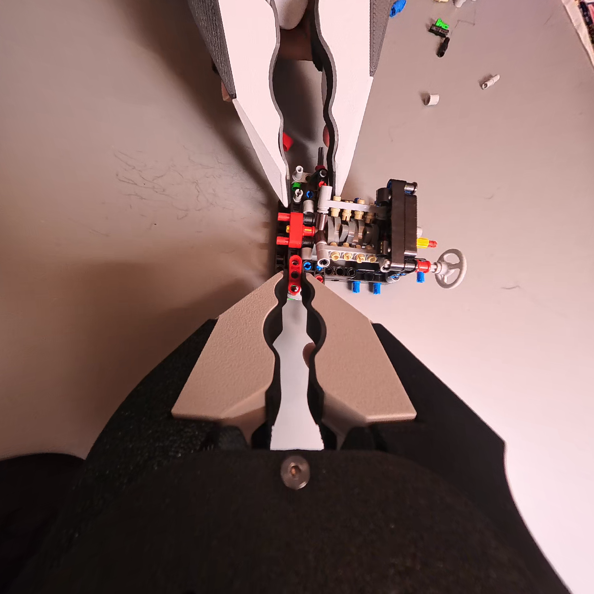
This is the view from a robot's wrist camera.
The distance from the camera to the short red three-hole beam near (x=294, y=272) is 5.7 in.
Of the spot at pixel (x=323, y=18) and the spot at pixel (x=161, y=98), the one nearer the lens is the spot at pixel (x=323, y=18).
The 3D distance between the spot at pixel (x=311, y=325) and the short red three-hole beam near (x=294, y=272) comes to 1.8 in.
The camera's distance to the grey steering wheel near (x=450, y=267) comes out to 6.2 in.
